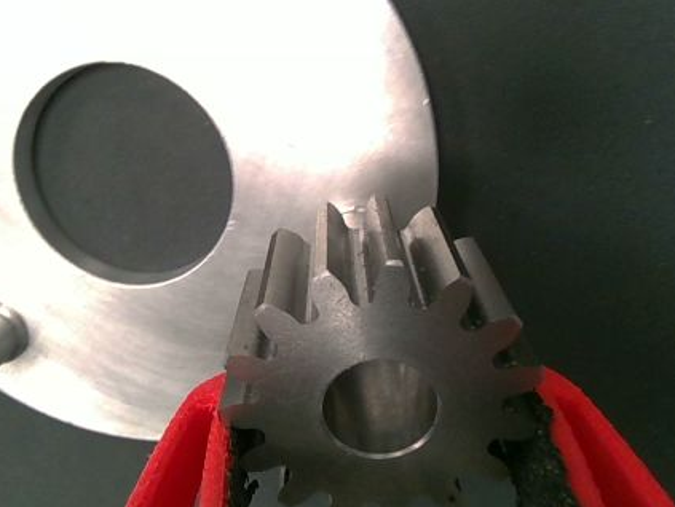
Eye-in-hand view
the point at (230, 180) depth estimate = 135 millimeters
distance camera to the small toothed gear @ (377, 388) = 88 millimeters
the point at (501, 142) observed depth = 130 millimeters
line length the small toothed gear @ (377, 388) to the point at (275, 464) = 18 millimeters
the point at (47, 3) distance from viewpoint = 120 millimeters
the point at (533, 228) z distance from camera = 136 millimeters
